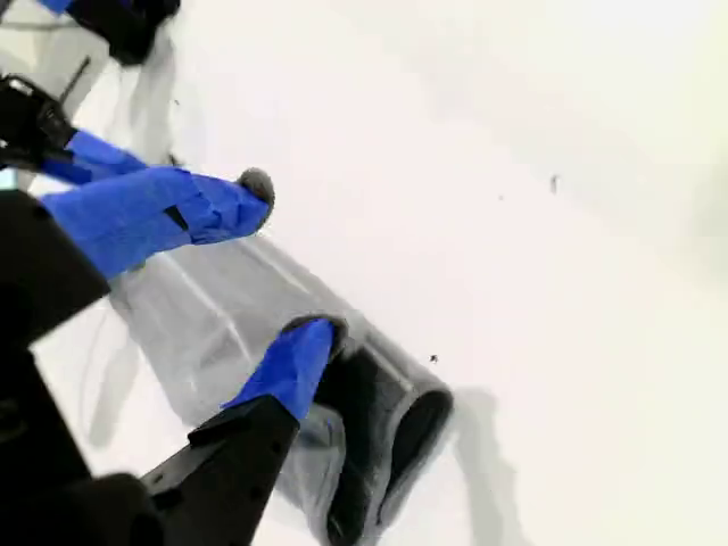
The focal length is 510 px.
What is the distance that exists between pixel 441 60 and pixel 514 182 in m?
0.088

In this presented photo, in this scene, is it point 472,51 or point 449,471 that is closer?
point 449,471

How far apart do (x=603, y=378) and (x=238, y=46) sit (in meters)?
0.359

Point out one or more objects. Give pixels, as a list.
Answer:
- towel (216, 331)

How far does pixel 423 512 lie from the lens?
0.204 meters

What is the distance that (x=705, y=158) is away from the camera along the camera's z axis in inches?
6.92

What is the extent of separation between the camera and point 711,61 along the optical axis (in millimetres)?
182

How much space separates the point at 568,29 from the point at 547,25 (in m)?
0.011

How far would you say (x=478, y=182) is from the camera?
0.231 m

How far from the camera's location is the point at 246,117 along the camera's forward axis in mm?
367

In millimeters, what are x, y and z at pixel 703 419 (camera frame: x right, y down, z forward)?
(102, 45, 157)

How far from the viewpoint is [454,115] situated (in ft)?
0.822

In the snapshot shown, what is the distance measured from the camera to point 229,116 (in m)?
0.382

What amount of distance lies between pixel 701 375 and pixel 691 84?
103mm

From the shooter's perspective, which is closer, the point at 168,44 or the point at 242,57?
the point at 242,57

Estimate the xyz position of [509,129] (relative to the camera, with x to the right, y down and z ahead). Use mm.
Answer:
(62, -63, 228)

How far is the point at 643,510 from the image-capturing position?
0.527 ft
